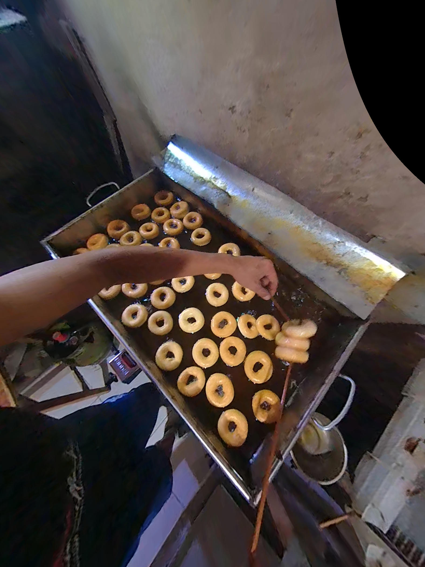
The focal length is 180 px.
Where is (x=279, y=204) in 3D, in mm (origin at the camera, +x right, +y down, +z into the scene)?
(198, -235, 530)

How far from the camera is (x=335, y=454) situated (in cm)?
63.0

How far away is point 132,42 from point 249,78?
40.5 centimetres

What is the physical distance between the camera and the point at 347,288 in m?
0.468

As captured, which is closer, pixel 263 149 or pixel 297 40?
pixel 297 40

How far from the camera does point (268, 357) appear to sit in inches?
19.05

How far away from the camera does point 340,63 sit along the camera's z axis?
0.280 metres

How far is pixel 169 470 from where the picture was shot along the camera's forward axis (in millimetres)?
581

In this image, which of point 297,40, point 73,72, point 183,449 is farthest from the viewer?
point 183,449

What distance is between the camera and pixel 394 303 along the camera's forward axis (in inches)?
19.33

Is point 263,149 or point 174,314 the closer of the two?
point 263,149

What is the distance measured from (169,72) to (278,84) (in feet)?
1.167

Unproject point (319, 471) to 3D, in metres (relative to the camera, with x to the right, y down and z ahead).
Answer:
(0.377, 0.664, 0.634)

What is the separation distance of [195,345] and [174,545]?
0.969 m

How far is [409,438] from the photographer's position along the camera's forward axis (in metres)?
0.353

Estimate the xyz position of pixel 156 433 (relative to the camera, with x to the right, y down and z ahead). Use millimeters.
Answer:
(-324, 862, 1032)

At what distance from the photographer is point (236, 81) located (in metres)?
0.380

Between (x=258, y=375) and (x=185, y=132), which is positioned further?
(x=185, y=132)

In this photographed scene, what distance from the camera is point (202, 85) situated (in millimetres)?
435

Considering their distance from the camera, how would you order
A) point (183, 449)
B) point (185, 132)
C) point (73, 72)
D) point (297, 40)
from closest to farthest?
point (297, 40)
point (73, 72)
point (185, 132)
point (183, 449)

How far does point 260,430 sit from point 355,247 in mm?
542

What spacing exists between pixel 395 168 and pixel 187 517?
1.388 meters

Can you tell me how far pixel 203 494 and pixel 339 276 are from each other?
1.102m
